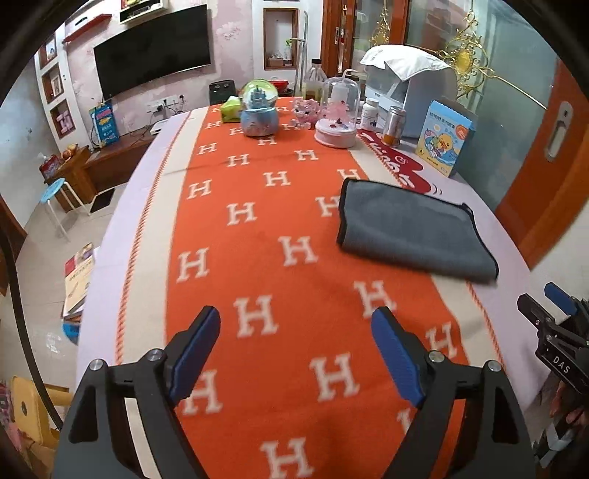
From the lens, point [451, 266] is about 28.5 cm away.
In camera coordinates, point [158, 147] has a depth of 53.5 cm.
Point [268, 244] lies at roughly 32.5 cm from the camera.
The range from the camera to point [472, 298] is 26.9 cm.
